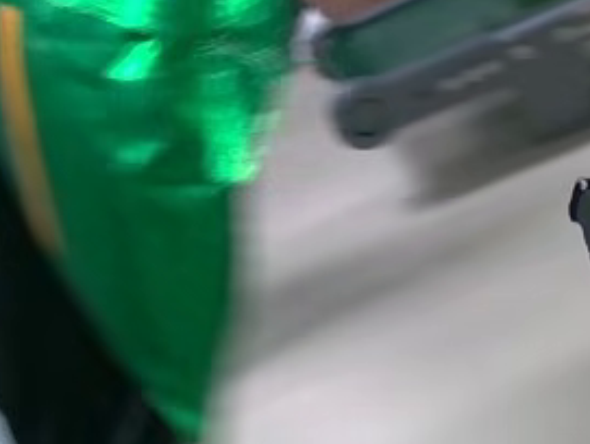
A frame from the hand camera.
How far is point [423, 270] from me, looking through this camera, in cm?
43.2 cm
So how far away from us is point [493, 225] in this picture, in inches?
17.2 in
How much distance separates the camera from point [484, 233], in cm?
43.4 cm
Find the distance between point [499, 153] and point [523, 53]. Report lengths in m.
0.057 m
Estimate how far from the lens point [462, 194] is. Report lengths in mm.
466 mm
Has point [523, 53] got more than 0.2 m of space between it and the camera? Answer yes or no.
yes
